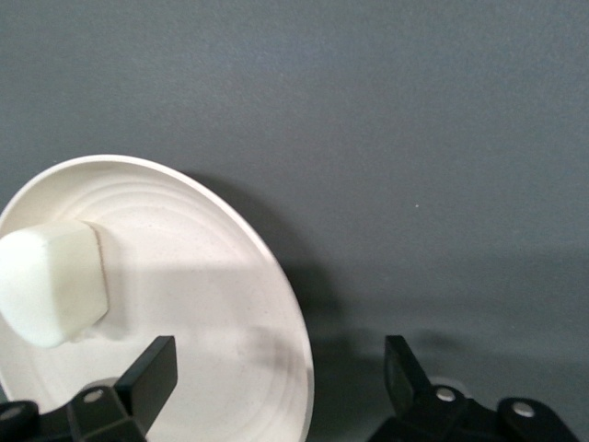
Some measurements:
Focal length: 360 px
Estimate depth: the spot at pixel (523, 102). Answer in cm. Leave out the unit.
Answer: 14
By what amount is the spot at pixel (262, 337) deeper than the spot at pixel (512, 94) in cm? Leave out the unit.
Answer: 3
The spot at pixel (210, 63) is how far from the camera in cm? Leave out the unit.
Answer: 17
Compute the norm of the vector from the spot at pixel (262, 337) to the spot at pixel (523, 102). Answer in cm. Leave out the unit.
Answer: 15
